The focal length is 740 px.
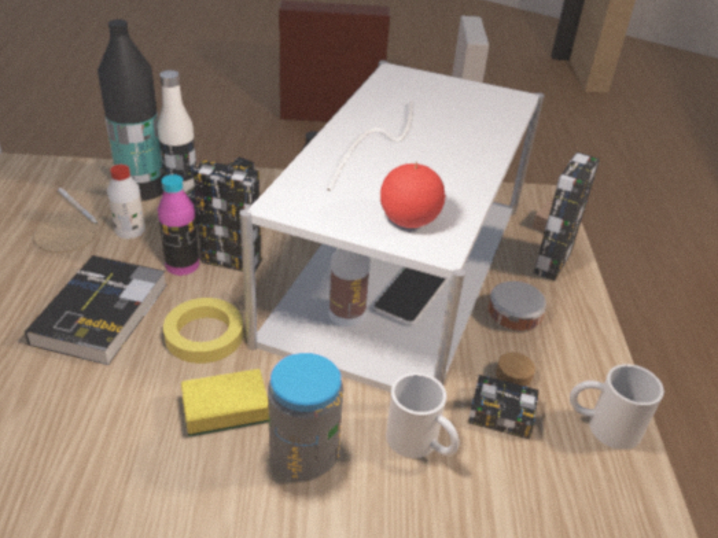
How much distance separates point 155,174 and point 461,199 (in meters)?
0.615

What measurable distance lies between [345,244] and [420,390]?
0.703ft

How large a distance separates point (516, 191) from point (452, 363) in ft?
1.364

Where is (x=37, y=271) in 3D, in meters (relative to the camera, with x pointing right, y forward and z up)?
(-0.513, 1.167, -0.003)

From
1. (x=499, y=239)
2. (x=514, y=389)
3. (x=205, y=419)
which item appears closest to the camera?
(x=205, y=419)

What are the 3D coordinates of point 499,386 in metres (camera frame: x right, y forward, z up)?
(0.189, 0.995, -0.158)

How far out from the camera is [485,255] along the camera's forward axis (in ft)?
4.082

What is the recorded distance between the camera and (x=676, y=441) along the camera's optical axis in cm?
196.1

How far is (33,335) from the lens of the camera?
3.362 ft

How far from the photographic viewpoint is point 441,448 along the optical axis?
2.990 ft

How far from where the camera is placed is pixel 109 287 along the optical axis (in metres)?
1.102

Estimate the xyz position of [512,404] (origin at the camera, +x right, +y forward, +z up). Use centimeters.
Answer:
(20.2, 97.2, -17.8)

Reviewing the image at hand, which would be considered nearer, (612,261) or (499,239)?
(499,239)

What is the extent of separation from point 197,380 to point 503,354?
428mm

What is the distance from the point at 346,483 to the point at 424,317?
0.312 metres

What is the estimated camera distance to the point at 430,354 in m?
1.054

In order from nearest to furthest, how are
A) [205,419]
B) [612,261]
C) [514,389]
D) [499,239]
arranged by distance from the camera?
1. [205,419]
2. [514,389]
3. [499,239]
4. [612,261]

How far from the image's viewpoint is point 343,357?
1040 mm

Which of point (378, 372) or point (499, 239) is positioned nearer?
point (378, 372)

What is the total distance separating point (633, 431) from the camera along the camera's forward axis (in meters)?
0.937

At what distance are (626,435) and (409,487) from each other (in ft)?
0.946

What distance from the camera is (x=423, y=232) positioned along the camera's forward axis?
0.906 metres
